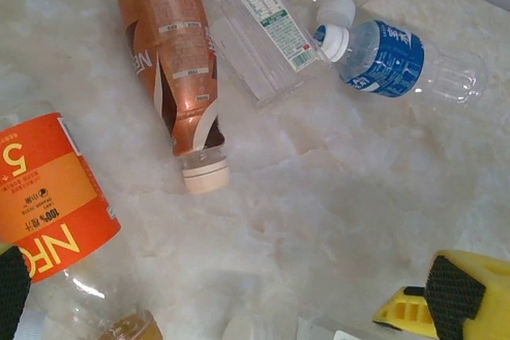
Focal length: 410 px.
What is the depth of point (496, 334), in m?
0.069
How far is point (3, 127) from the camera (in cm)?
23.1
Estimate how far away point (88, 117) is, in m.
0.283
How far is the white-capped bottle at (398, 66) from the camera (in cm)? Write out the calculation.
Real size ≈ 6.0 cm
Edge pixels: (392, 96), (407, 30)
Size in the image = √((407 - 392)² + (96 - 30)²) = 68 px
Distance = focal length × real size / size in the image = 410 × 6.0 / 68 = 36.2 cm
